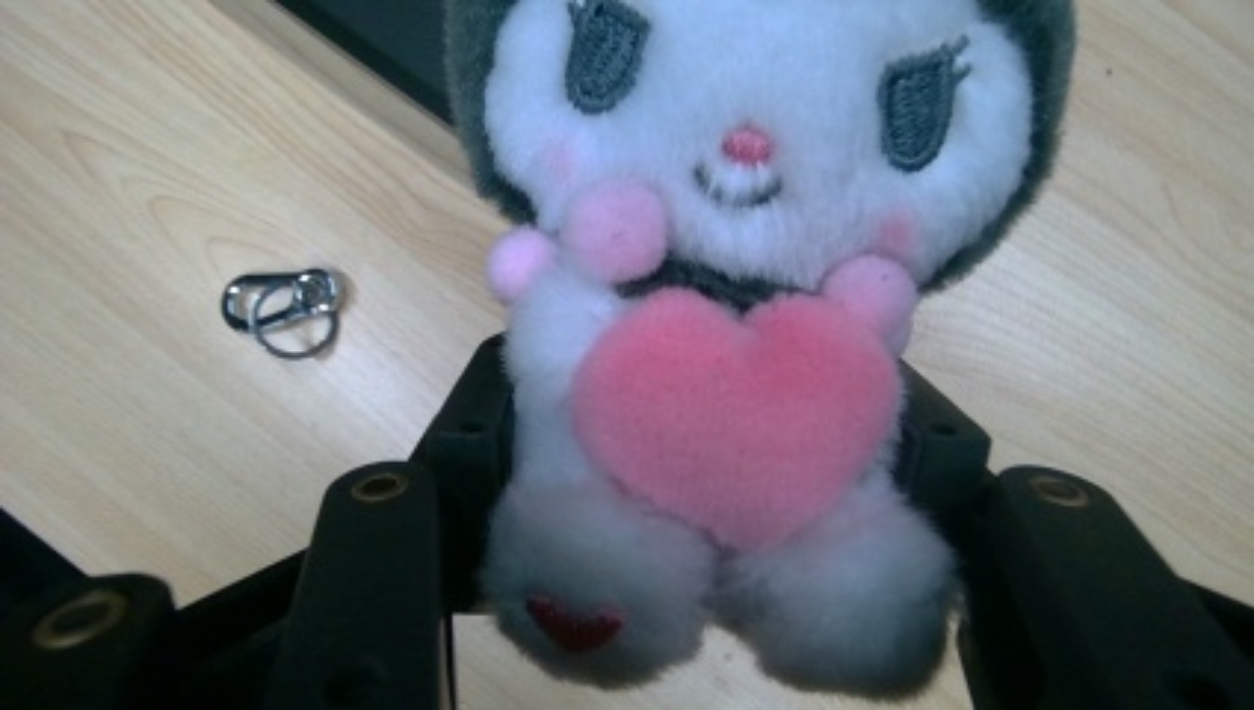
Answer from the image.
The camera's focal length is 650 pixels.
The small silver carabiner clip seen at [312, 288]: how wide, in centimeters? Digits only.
4.4
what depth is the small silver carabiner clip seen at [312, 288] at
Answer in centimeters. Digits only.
24.3
